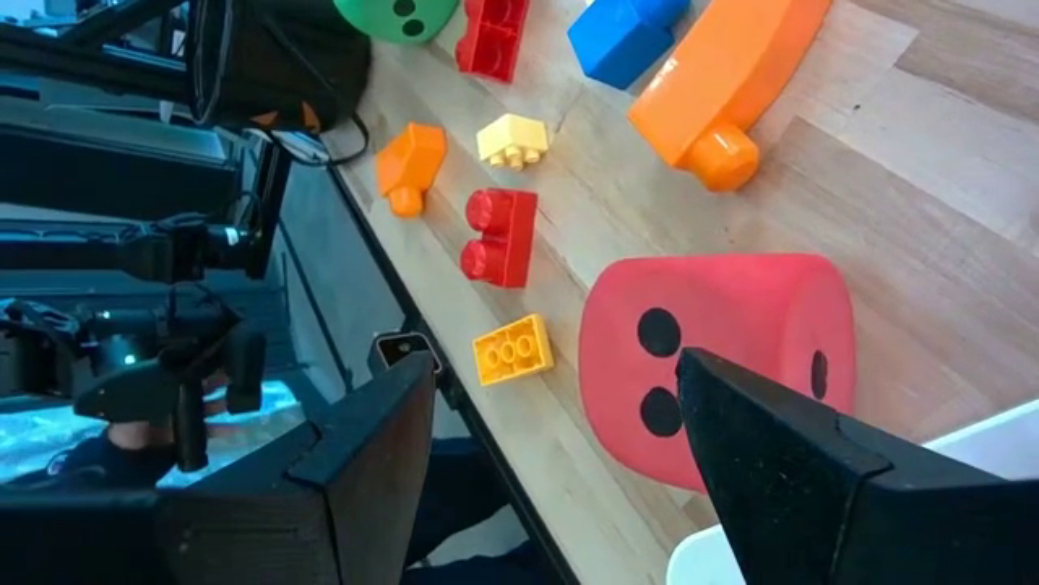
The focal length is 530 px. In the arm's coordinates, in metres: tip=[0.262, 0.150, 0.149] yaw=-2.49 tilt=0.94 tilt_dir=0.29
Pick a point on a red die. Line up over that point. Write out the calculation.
Red die: at (741, 317)
Going straight down, the gripper lands at: (776, 339)
Gap right in the picture ≈ -0.009 m
Gap up in the picture ≈ 0.007 m
Picture right, in the arm's axes = (cos(yaw), sin(yaw)) = (cos(-2.49), sin(-2.49)) = (-0.795, -0.606)
Picture up, in the arm's axes = (-sin(yaw), cos(yaw)) = (0.606, -0.795)
Move = gap right × picture right + gap up × picture up = -0.009 × (-0.795, -0.606) + 0.007 × (0.606, -0.795) = (0.011, 0.000) m
Goal = tip + move = (0.262, 0.150) + (0.011, 0.000) = (0.273, 0.150) m
Length of the move = √(0.011² + 0.000²) = 0.011 m
Lined up before the move (within 0.02 m)? 0.011 < 0.02, so yes
